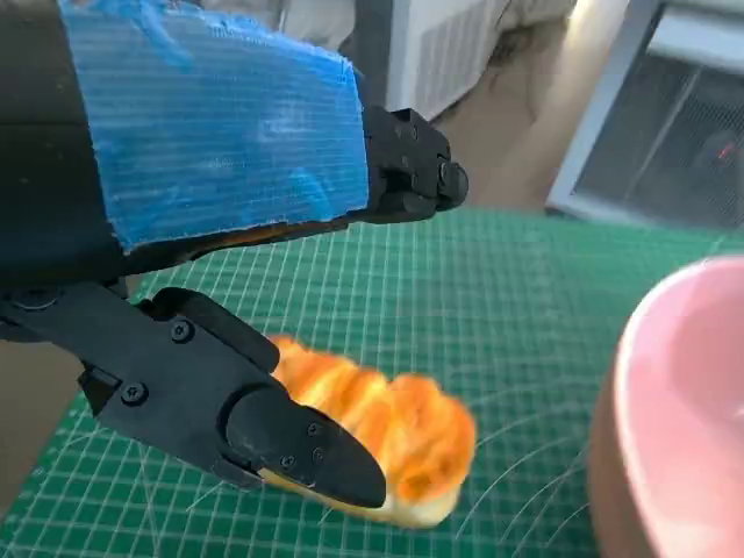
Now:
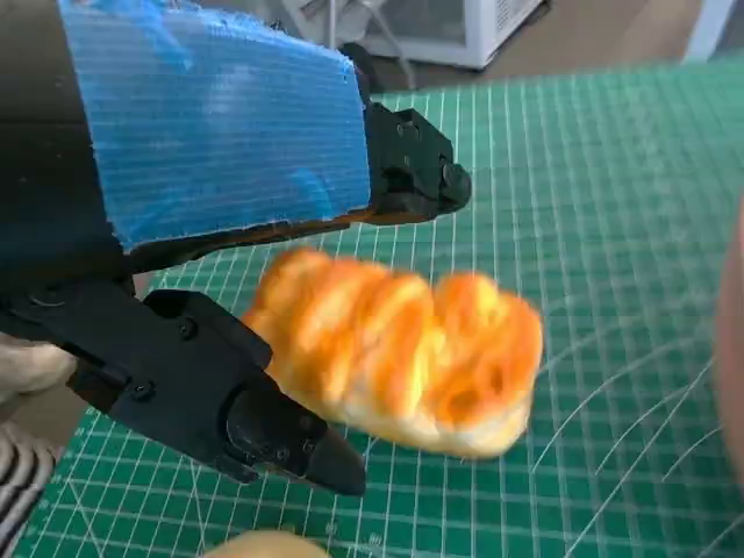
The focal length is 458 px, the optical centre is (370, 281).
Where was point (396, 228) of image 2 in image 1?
[349, 319]
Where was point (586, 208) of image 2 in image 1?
[498, 325]
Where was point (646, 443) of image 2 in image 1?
[535, 518]
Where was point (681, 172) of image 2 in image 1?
[564, 306]
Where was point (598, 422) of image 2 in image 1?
[502, 500]
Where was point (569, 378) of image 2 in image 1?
[481, 463]
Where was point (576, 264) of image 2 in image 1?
[489, 370]
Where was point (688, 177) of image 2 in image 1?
[568, 311]
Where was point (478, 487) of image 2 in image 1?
[414, 552]
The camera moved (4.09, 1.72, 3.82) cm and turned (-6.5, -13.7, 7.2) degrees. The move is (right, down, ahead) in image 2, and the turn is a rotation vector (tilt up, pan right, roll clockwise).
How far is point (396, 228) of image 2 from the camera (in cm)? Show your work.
Match in image 1: (349, 319)
Lens distortion: small
With the camera's turn undone = (349, 319) rotated by (6.5, 13.7, -7.2) degrees = (461, 262)
Disparity in x = 461 - 396 = 65 px
Pixels from centre = 461 - 370 = 91 px
Depth = (focal length × move right - pixels from centre × move ahead) / disparity = (458 × 4.09 - 91 × 3.82) / 65 = (1873.22 - 347.62) / 65 = 1525.6 / 65 = 23.5 cm
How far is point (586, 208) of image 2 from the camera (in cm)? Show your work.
Match in image 1: (498, 325)
Lens distortion: small
With the camera's turn undone = (498, 325) rotated by (6.5, 13.7, -7.2) degrees = (628, 249)
Disparity in x = 628 - 586 = 42 px
Pixels from centre = 628 - 370 = 258 px
Depth = (focal length × move right - pixels from centre × move ahead) / disparity = (458 × 4.09 - 258 × 3.82) / 42 = (1873.22 - 985.56) / 42 = 887.66 / 42 = 21.1 cm
